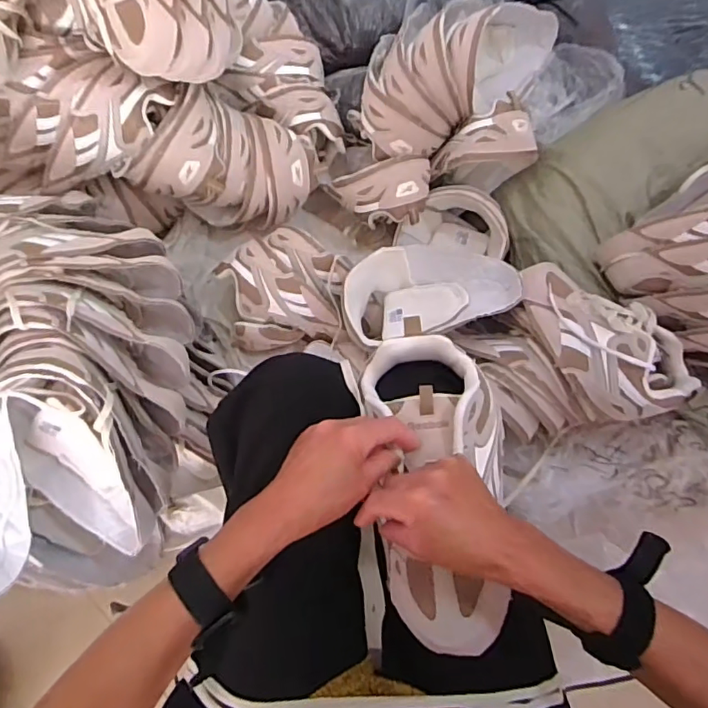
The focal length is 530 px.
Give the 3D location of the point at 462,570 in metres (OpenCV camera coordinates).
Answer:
(0.073, 0.145, 0.359)

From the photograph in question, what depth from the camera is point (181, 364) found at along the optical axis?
0.638 meters

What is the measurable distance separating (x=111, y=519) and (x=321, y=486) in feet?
1.351

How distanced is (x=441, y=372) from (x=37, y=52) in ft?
2.174

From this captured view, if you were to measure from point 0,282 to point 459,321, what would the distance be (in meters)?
0.559

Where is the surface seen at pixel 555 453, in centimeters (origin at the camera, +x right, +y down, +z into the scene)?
(27.6, 13.7, 73.2)

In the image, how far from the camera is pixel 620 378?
617mm

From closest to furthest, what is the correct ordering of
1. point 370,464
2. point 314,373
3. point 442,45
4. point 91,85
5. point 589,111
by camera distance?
point 370,464
point 314,373
point 91,85
point 442,45
point 589,111

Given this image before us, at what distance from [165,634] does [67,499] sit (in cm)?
39.9

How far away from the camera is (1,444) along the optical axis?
57.8cm

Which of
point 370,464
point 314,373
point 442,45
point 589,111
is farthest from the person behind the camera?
point 589,111

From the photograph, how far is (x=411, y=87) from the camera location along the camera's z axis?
0.776 m

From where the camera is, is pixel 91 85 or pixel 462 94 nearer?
pixel 91 85

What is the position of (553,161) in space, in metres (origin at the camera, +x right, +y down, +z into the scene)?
(0.325, -0.312, 0.867)

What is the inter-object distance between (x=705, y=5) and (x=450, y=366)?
0.937m

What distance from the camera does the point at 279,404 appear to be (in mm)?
476

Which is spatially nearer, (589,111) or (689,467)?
(689,467)

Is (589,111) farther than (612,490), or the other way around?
(589,111)

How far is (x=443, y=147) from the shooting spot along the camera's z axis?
0.859 m

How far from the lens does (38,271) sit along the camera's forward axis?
62.2cm

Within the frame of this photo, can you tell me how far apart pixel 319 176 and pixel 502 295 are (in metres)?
0.377

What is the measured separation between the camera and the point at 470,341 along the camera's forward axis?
0.744 m

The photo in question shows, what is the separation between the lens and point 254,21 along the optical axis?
2.725 ft
